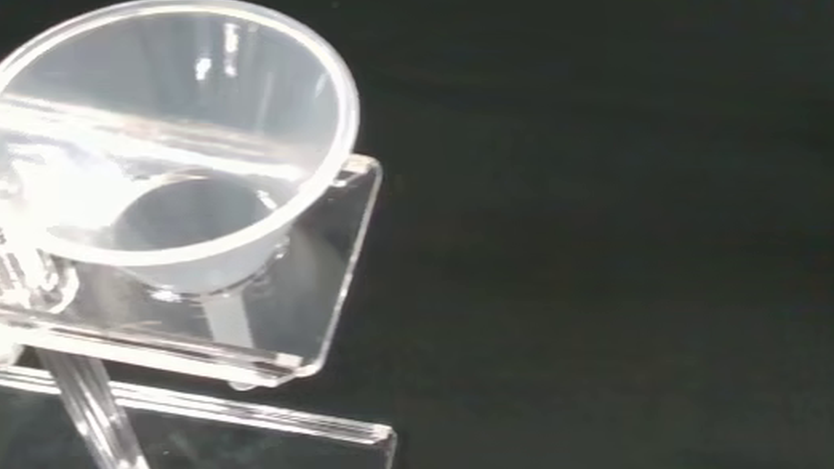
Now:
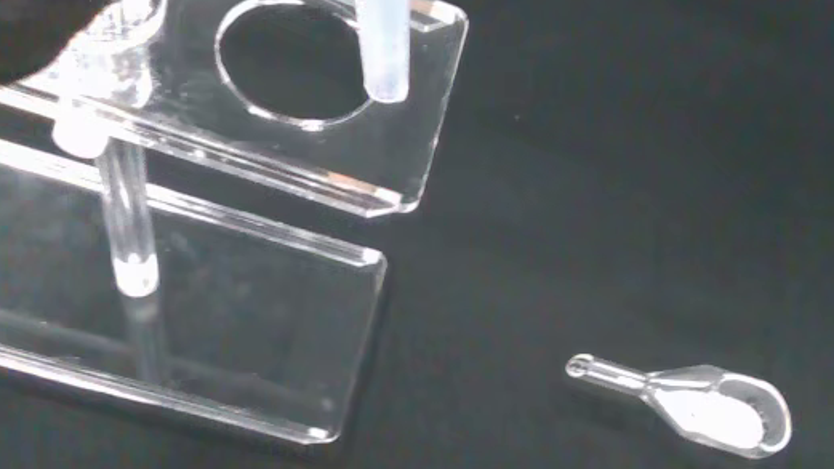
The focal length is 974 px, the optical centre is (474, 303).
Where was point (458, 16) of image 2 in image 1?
[372, 166]
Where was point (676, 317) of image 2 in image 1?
[737, 464]
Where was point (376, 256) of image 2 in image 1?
[386, 432]
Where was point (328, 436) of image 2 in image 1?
out of view
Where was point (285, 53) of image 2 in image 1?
hidden
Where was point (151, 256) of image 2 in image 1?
[139, 461]
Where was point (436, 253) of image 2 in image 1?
[457, 421]
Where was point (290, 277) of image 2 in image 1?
[299, 465]
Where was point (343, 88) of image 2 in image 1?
hidden
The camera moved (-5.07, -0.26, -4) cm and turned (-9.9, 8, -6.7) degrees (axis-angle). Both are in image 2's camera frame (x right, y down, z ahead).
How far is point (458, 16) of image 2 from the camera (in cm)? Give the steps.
Match in image 1: (372, 166)
Lens distortion: small
With the camera's turn undone = (372, 166) rotated by (9.9, -8, 6.7) degrees = (252, -37)
Disparity in x = 252 - 458 = -206 px
Pixels from centre = 252 - 474 = -222 px
Depth = (focal length * move right - pixels from centre * move ahead) / disparity = (974 * (-5.07) - (-222) * (-4)) / (-206) = (-4938.18 - 888) / (-206) = -5826.18 / (-206) = 28.3 cm
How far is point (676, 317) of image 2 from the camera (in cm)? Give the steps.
Match in image 1: (737, 464)
Lens distortion: small
With the camera's turn undone = (737, 464) rotated by (9.9, -8, 6.7) degrees = (583, 313)
Disparity in x = 583 - 676 = -93 px
Pixels from centre = 583 - 474 = 109 px
Depth = (focal length * move right - pixels from centre * move ahead) / disparity = (974 * (-5.07) - 109 * (-4)) / (-93) = (-4938.18 - (-436)) / (-93) = -4502.18 / (-93) = 48.4 cm
